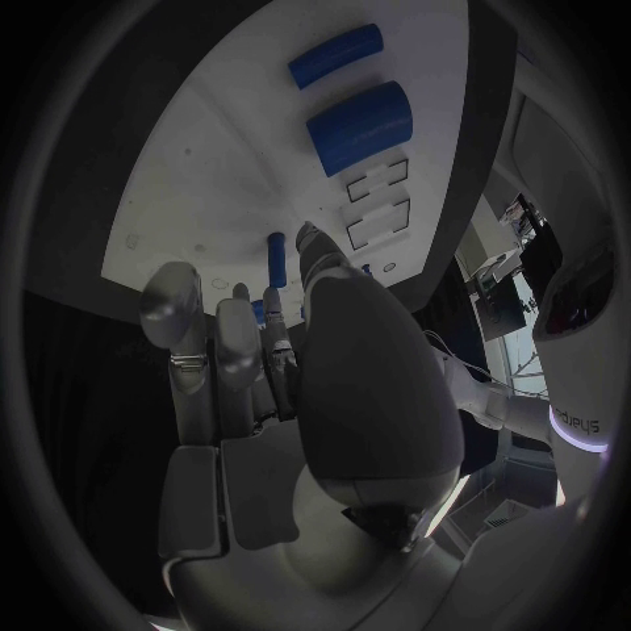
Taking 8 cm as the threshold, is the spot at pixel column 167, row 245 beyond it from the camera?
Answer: Yes.
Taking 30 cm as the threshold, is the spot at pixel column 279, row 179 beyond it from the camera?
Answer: No.
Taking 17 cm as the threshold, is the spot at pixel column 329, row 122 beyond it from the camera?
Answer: No.
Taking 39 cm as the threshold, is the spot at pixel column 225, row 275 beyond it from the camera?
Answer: No.
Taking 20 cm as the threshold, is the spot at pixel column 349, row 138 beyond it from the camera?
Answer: No.
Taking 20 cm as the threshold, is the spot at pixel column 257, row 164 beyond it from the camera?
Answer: No.
